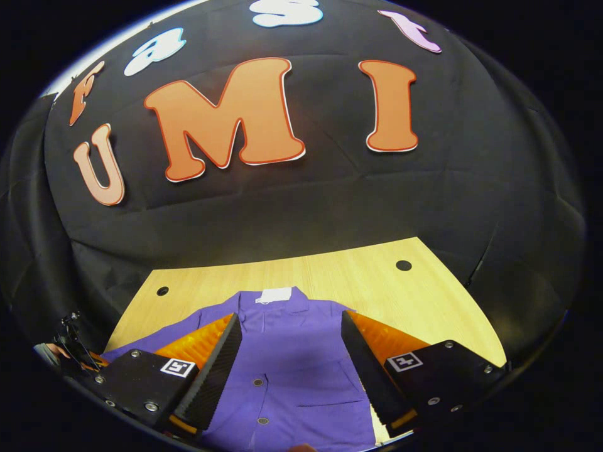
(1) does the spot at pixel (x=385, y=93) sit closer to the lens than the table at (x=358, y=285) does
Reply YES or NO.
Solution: YES
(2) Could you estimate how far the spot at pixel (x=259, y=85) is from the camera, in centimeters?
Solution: around 32.7 centimeters
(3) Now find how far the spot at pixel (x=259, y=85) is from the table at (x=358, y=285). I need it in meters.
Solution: around 0.624 meters
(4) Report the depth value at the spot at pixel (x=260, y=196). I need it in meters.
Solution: around 0.520 meters
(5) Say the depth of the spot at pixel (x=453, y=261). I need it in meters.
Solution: around 0.733 meters
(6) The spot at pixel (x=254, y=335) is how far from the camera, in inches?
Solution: around 15.6 inches
